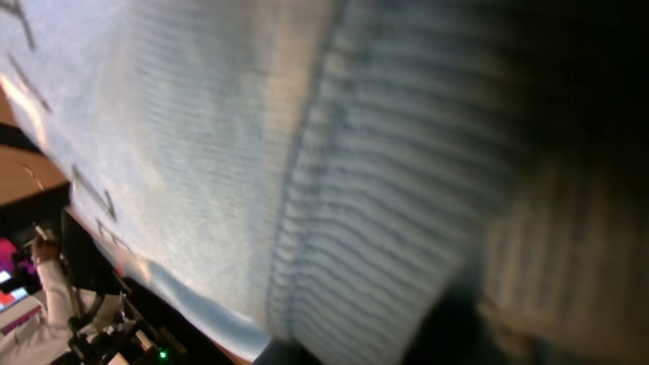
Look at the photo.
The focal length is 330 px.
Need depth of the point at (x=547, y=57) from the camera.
Approximately 4.3 centimeters
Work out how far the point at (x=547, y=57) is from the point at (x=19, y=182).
Approximately 21.6 centimeters
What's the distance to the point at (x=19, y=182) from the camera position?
Approximately 16.1 centimeters
